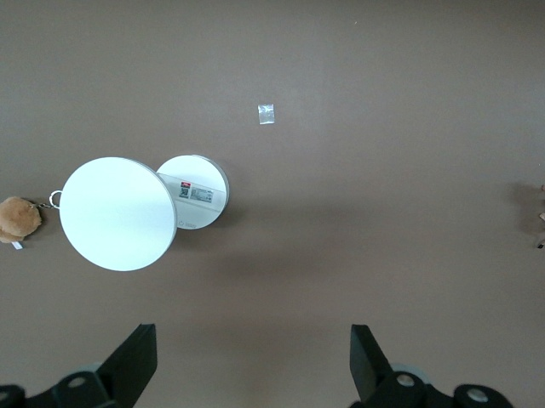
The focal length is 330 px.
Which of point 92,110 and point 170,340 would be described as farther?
point 170,340

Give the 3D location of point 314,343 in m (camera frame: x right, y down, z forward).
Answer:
(0.072, 0.250, 0.603)

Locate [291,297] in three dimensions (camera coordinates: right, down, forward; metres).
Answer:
(0.029, 0.160, 0.585)

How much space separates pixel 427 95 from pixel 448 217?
206 millimetres

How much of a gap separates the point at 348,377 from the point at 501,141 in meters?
0.495

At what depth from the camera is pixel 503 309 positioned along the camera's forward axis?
0.595 m

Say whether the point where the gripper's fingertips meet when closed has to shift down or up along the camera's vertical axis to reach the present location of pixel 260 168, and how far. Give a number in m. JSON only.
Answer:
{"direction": "up", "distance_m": 0.126}

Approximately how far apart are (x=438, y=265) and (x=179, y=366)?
50.6 cm

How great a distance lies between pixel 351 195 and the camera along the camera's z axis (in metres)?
0.552

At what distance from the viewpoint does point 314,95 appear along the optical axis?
0.520 m

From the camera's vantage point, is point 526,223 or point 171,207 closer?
point 171,207

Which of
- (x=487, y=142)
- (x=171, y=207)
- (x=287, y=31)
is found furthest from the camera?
(x=487, y=142)

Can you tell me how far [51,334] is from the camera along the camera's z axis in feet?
1.951

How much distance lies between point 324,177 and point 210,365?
1.322ft

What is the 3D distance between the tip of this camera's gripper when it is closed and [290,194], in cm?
39.7

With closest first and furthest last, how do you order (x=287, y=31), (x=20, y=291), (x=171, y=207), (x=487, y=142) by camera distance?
(x=171, y=207) < (x=287, y=31) < (x=487, y=142) < (x=20, y=291)

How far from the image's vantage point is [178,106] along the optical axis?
52.1 centimetres

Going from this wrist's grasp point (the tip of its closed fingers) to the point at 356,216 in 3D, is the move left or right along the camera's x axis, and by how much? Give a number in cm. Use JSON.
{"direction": "right", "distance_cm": 14.8}

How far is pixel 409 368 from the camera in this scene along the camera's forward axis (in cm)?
60.5

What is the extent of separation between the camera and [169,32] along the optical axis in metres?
0.500

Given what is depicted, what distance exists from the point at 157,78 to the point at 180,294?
363mm

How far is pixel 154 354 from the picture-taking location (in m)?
0.150

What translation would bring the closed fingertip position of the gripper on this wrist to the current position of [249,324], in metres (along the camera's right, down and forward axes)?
(-0.037, 0.148, 0.430)

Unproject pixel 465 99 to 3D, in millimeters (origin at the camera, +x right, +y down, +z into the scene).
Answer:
(304, -174, 523)

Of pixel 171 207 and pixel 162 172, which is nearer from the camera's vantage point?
pixel 171 207

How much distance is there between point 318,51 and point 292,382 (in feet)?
1.911

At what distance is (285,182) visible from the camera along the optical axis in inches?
21.51
